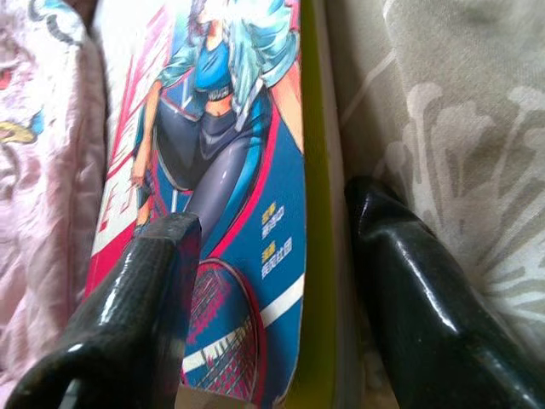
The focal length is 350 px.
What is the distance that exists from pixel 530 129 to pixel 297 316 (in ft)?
0.21

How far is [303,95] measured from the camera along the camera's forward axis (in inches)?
3.91

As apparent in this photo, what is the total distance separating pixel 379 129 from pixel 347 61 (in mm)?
28

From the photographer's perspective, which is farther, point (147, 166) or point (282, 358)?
point (147, 166)

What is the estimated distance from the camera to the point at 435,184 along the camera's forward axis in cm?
8.0

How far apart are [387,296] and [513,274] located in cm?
2.6

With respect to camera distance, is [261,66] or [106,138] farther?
[106,138]

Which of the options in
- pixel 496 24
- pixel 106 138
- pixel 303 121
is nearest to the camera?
pixel 496 24

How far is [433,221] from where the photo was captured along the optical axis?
3.11 inches

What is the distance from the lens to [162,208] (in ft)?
0.51

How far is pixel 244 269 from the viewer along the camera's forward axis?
10.5 cm

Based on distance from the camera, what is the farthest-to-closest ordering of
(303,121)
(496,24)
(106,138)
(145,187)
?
(106,138), (145,187), (303,121), (496,24)

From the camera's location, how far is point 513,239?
7.0cm

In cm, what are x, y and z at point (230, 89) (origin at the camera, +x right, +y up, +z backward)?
(-1.6, 4.4, -13.4)

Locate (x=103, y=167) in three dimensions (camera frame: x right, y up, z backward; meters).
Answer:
(-0.120, 0.024, -0.244)

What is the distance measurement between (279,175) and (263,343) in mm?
47

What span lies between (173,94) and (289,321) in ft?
0.45

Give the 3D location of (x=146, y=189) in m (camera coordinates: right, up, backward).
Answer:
(-0.063, 0.006, -0.171)

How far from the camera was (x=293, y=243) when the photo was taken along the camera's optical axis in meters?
0.09

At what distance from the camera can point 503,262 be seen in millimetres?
71

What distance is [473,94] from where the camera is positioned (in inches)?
3.06

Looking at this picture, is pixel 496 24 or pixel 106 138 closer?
pixel 496 24
